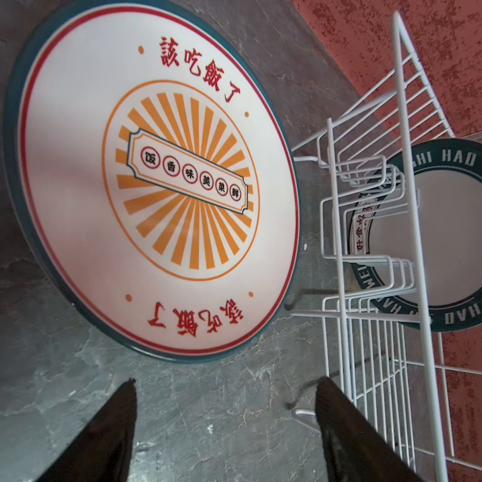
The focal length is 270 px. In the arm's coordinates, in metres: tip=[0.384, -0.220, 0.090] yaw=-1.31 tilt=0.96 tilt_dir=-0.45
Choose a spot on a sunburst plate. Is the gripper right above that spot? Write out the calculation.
Sunburst plate: at (152, 188)
Spot straight below the gripper: (126, 360)
Gap right in the picture ≈ 0.003 m
Gap up in the picture ≈ 0.091 m
Picture right, in the arm's axes = (cos(yaw), sin(yaw)) = (cos(-1.31), sin(-1.31)) = (0.258, -0.966)
Picture up, in the arm's axes = (-sin(yaw), cos(yaw)) = (0.966, 0.258)
Move = gap right × picture right + gap up × picture up = 0.003 × (0.258, -0.966) + 0.091 × (0.966, 0.258) = (0.089, 0.021) m
Target = tip + move = (0.384, -0.220) + (0.089, 0.021) = (0.473, -0.199) m
Length of the move = √(0.089² + 0.021²) = 0.091 m
Lined up (within 0.02 m)? 0.091 ≥ 0.02, so no
